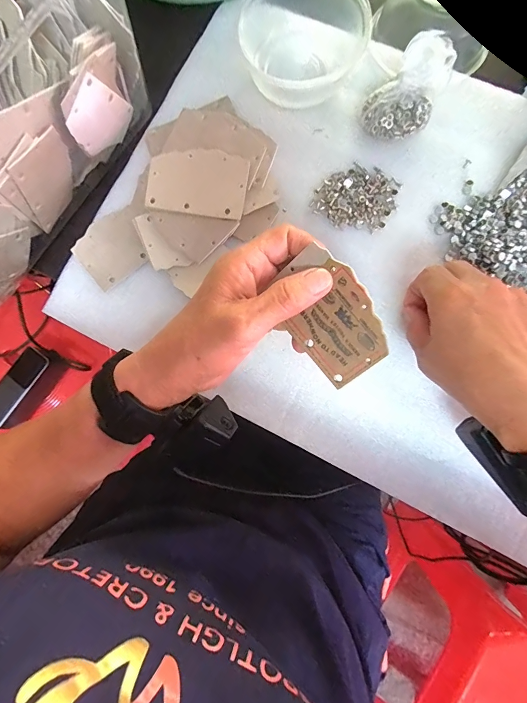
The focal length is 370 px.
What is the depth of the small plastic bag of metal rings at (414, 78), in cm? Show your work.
Endpoints: (450, 37), (373, 137)
Real size ≈ 10.7 cm
Size in pixels = √((450 - 373)² + (137 - 37)²) = 126 px
Distance = focal length · real size / size in pixels = 370 · 10.7 / 126 = 31.4 cm
